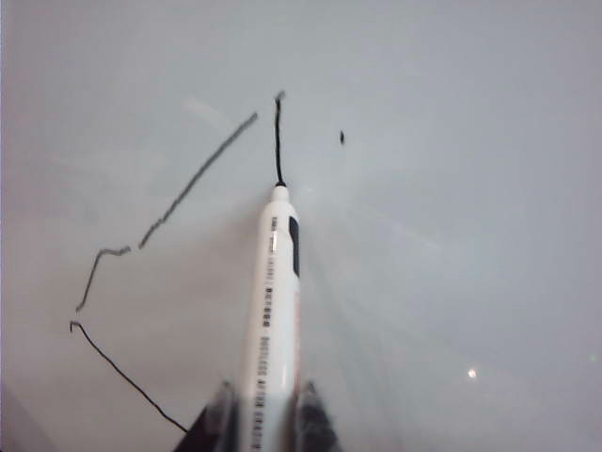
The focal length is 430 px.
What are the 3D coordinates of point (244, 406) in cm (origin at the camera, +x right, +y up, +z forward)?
(-1.2, -3.6, 8.5)

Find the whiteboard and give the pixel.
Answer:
(470, 235)

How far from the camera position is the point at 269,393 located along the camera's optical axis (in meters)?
0.088

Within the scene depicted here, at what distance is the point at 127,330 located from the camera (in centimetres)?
25.9

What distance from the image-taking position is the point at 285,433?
7.9 centimetres

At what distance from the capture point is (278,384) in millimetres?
89

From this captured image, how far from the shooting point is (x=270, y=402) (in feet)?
0.281

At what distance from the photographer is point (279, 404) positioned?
85mm

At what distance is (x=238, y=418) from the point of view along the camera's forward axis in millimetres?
82

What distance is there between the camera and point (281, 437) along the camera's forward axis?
3.07 inches

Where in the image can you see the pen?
(273, 311)
